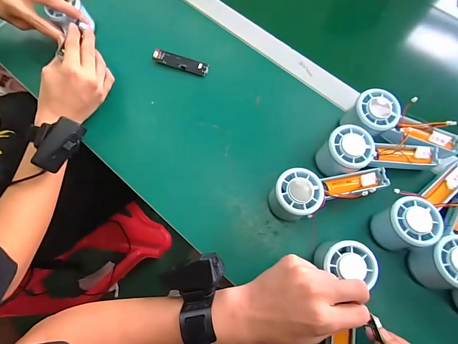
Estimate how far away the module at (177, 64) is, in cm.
46.3
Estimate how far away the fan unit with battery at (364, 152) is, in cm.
38.0
